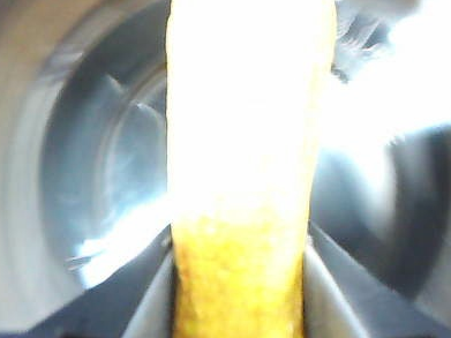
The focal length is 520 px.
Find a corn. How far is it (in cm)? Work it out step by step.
Position in the image: (247, 158)
Edges: (169, 176), (312, 177)
Size in the image = √((312 − 169)² + (177 − 176)²) = 143 px
True size ≈ 3.1 cm
Distance from the camera = focal length × true size / size in the image = 520 × 3.1 / 143 = 11.3 cm
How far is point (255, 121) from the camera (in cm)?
10.2
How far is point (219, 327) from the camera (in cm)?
10.8
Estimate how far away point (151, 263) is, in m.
0.107
